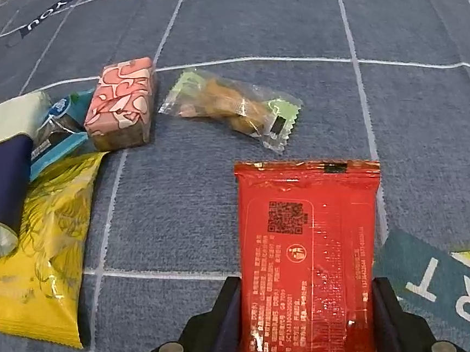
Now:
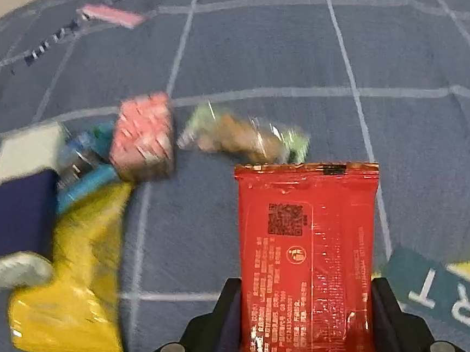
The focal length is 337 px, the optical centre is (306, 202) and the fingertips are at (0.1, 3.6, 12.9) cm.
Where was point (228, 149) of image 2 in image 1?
[210, 115]
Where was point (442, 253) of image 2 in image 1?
[447, 240]
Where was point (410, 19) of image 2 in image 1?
out of view
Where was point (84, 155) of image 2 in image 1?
[59, 121]
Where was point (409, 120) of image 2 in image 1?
[415, 94]
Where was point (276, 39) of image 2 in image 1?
[274, 9]
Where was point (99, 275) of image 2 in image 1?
[63, 247]
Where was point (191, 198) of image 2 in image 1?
[167, 166]
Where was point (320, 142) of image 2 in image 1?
[313, 111]
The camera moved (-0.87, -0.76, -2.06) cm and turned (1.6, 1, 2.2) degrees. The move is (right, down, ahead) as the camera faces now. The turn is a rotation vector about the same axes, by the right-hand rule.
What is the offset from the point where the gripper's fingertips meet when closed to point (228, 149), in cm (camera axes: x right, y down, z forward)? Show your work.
In image 1: (210, 115)
Lens distortion: too large to triangulate
Depth by eye ~ 18.0 cm
Right of the camera ~ -4.3 cm
Down from the camera ~ -2.9 cm
From the fingertips = (right, down, depth) - fingertips = (-4.3, -2.9, 18.0) - (0.1, 3.6, 12.9) = (-4.4, -6.5, 5.1) cm
If I closed now, would that point be between the fingertips? no
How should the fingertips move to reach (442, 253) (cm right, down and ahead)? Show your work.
In image 1: (447, 240)
Lens distortion: too large to triangulate
Depth by eye ~ 16.0 cm
Right of the camera ~ 6.9 cm
Down from the camera ~ 2.6 cm
From the fingertips = (right, down, depth) - fingertips = (6.9, 2.6, 16.0) - (0.1, 3.6, 12.9) = (6.8, -1.0, 3.1) cm
If I closed now, would that point be between the fingertips? no
